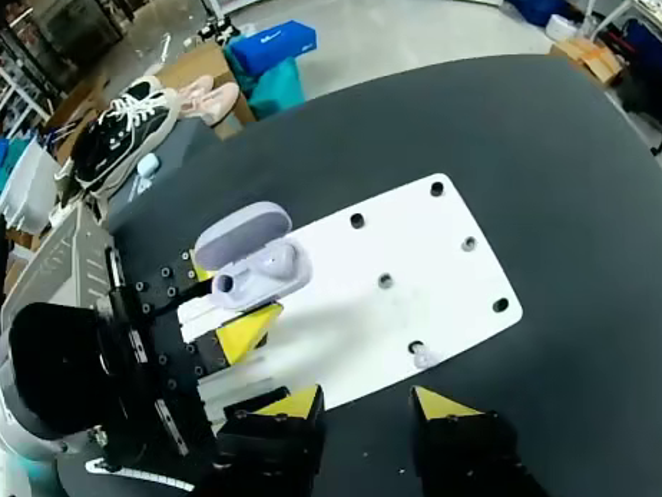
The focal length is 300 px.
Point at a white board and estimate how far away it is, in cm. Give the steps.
Position in the image: (343, 334)
Edge pixels: (306, 227), (377, 390)
Span in the image = sqrt((377 - 306)^2 + (390 - 227)^2) = 178 px
True span ≈ 15.6 cm
Distance = focal length * true span / span in the image = 300 * 15.6 / 178 = 26.3 cm
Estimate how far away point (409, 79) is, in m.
0.335
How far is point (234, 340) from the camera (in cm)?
13.4
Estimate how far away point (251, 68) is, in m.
0.927
